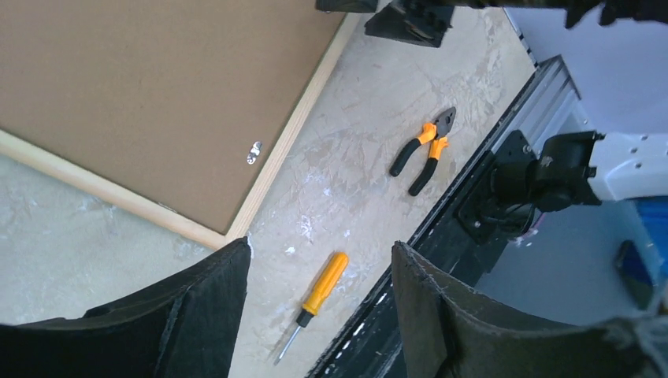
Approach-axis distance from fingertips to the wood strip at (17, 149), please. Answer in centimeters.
11.7 cm
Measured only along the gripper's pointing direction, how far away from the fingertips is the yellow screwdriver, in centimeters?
8.7 cm
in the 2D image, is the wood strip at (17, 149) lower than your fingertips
no
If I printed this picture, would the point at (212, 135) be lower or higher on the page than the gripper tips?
higher
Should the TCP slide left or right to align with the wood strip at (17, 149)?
left
